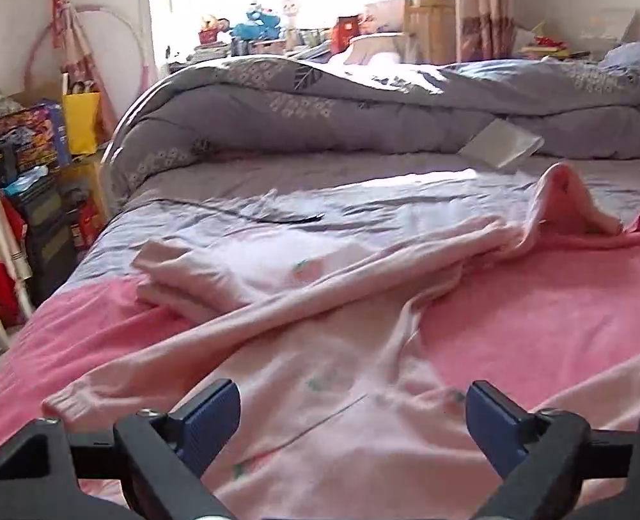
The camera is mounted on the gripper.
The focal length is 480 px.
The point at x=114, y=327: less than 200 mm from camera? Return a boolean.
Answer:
False
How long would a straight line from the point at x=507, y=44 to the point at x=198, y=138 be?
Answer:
Somewhere around 1845 mm.
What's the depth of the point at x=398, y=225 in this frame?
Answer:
It's 647 mm away.
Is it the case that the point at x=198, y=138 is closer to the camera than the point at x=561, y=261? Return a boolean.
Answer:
False
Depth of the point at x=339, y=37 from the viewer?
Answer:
2356 mm or so.
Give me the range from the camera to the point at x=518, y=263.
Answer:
Roughly 502 mm.
